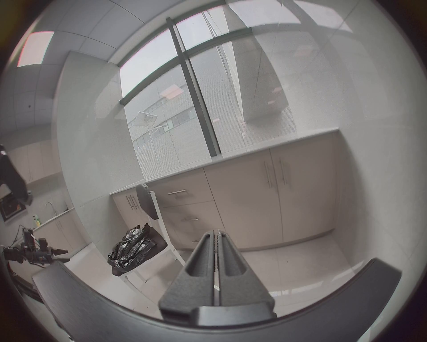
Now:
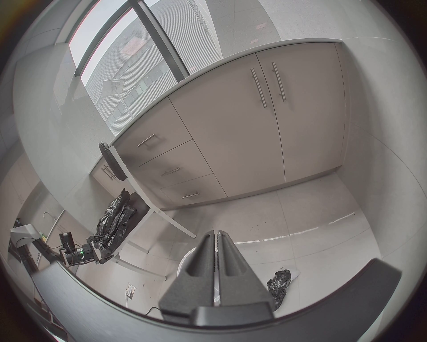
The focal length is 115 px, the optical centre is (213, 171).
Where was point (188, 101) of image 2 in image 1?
[216, 174]
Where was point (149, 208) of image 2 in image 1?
[167, 245]
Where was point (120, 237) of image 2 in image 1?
[137, 262]
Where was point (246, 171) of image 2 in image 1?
[251, 230]
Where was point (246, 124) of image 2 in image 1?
[255, 197]
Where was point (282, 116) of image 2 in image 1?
[283, 193]
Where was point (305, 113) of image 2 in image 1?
[301, 191]
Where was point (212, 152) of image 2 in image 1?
[226, 212]
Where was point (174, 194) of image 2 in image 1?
[185, 237]
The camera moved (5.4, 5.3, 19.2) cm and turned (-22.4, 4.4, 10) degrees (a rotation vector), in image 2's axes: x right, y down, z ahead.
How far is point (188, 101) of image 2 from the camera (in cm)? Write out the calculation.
Match in image 1: (216, 174)
Lens distortion: too large to triangulate
Estimated depth ≈ 41.8 cm
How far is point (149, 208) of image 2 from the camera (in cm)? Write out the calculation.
Match in image 1: (167, 245)
Lens distortion: too large to triangulate
Estimated depth ≈ 52.3 cm
